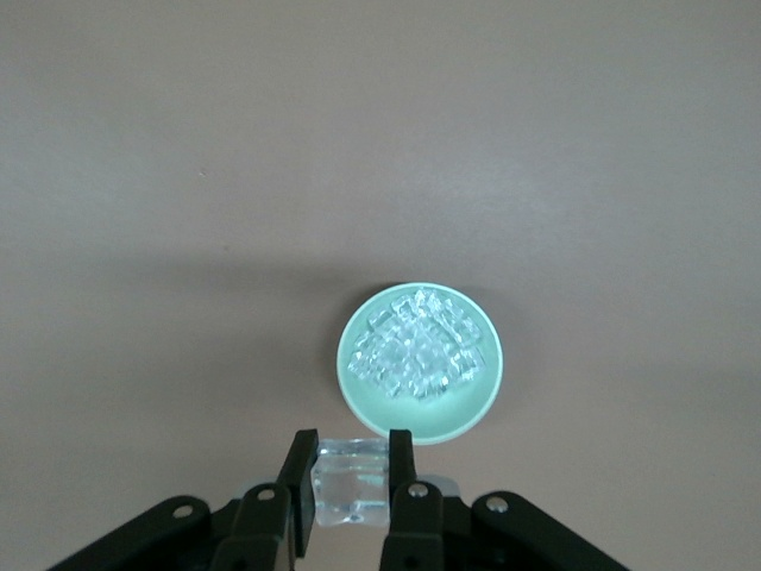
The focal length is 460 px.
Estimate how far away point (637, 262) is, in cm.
40.6
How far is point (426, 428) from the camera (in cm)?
39.2
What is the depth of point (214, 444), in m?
0.45
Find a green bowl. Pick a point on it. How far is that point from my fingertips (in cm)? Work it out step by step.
Where the fingertips would meet: pixel (352, 455), depth ≈ 16.4 cm
Green bowl: pixel (436, 421), depth ≈ 39.4 cm
Ahead = object depth - fingertip depth = 39.4 - 16.4 = 23.0 cm
Right of the fingertips ≈ 5.7 cm
Down from the fingertips ≈ 5.5 cm
Total distance = √(ahead² + right² + down²) = √(23.0² + 5.7² + 5.5²) = 24.3 cm
